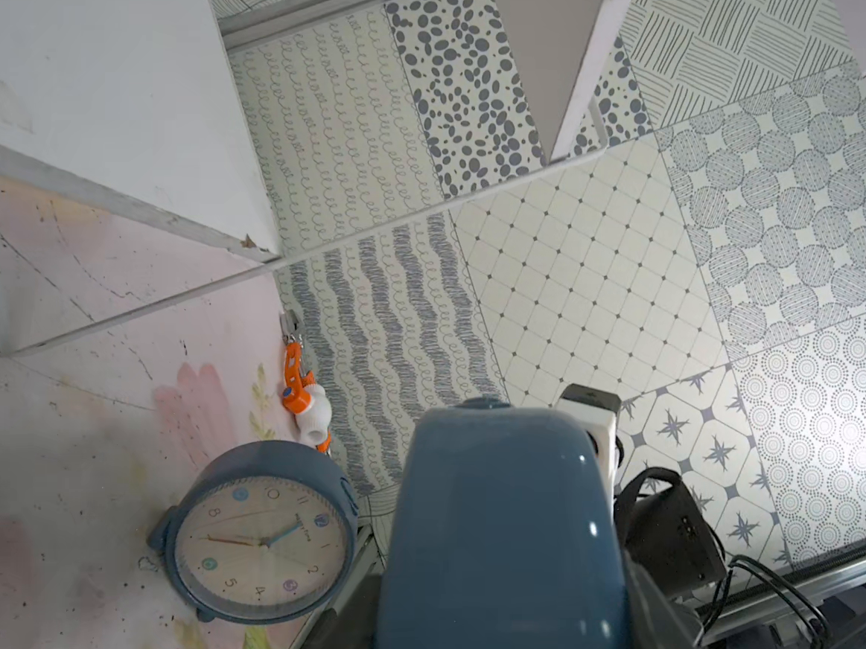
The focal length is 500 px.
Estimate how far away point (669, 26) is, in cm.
78.8
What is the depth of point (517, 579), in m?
0.08
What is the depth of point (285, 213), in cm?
78.3
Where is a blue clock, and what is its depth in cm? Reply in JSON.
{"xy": [254, 543], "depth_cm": 35.6}
